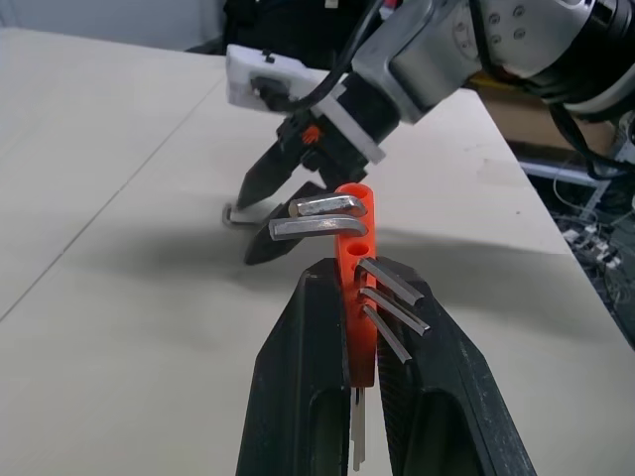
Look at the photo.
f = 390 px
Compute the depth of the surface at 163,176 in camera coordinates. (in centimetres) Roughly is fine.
Around 34 cm
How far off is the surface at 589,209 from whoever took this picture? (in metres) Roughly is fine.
Around 1.32 m
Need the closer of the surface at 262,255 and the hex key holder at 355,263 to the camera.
The hex key holder at 355,263
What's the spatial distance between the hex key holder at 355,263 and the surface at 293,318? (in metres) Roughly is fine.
Around 0.02 m
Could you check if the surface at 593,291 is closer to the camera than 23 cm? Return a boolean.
False
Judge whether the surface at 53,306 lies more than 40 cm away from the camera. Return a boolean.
False
